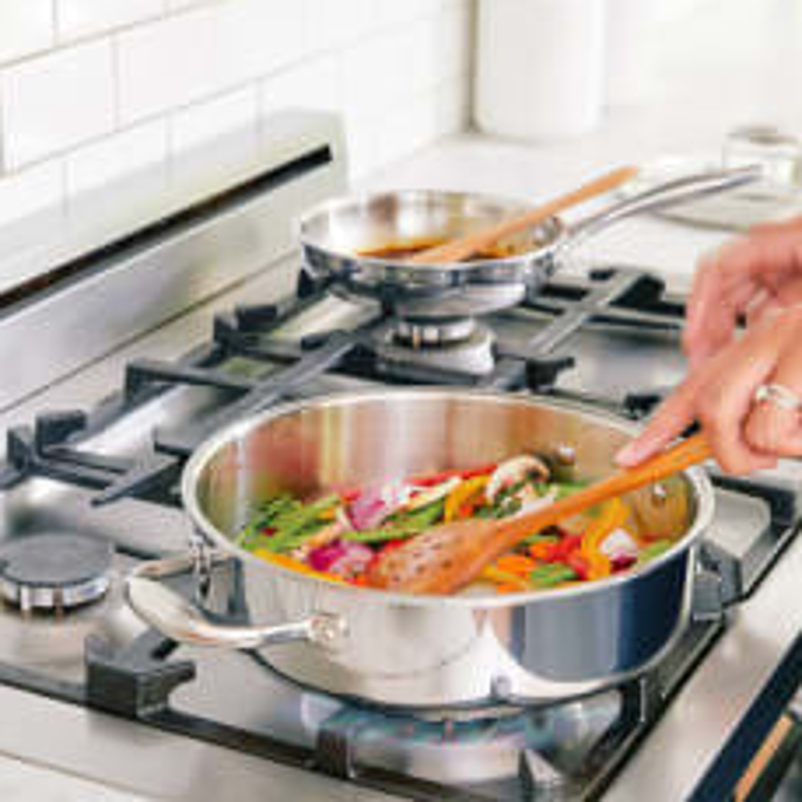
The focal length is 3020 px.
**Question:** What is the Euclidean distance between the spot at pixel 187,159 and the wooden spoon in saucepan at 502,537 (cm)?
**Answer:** Best guess: 67.9 cm.

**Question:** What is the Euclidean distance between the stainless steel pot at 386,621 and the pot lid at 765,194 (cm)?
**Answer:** Best guess: 103.1 cm.

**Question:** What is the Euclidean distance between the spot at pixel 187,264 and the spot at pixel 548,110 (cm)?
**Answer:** Best guess: 61.7 cm.

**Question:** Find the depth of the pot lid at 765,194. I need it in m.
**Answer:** The pot lid at 765,194 sits about 2.402 m away.

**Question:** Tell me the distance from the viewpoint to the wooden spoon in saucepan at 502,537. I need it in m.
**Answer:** Its depth is about 1.583 m.

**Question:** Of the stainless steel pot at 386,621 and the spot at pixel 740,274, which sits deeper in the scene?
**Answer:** The spot at pixel 740,274, it's more distant.

